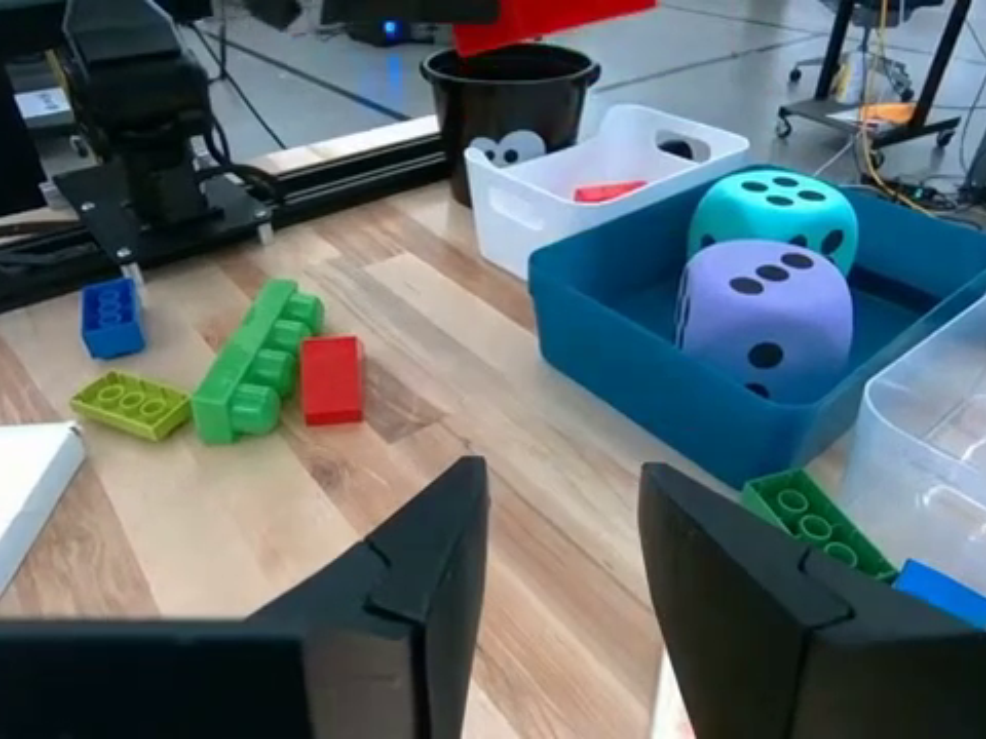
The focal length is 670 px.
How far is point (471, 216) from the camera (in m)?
0.603
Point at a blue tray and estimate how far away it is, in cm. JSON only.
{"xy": [604, 276], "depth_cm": 45.2}
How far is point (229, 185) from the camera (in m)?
0.571
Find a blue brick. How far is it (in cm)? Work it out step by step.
Position in the image: (111, 298)
Edges: (83, 324), (140, 314)
Span in the image = √((140 − 83)² + (324 − 314)²) = 58 px
True span ≈ 3.7 cm
Depth = focal length × true span / span in the image = 670 × 3.7 / 58 = 42.7 cm
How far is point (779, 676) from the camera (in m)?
0.063
